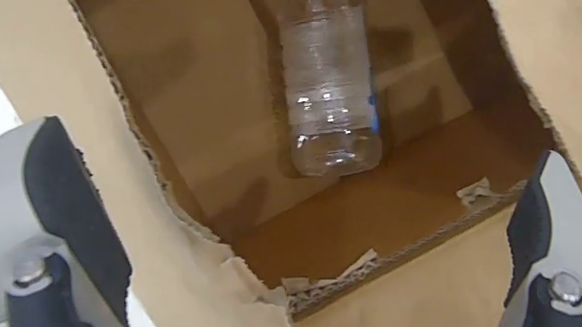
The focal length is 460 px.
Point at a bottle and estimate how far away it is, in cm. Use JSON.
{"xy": [325, 54], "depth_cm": 32.2}
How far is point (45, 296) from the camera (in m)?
0.076
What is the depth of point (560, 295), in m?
0.082
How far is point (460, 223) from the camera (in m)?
0.219
